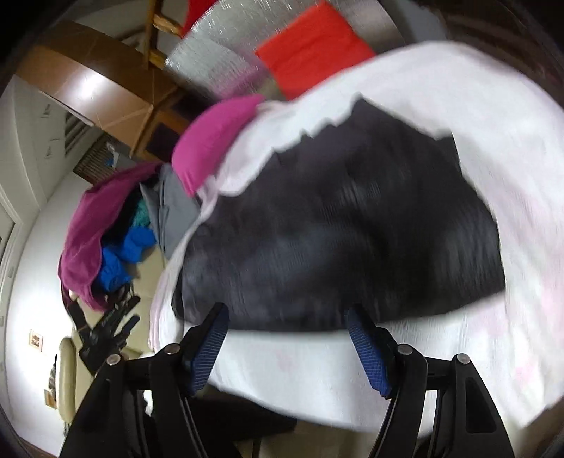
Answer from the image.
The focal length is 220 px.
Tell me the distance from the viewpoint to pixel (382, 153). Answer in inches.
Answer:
7.8 inches
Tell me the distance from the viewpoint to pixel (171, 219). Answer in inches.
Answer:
31.4 inches
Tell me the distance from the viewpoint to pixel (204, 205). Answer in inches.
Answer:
31.0 inches
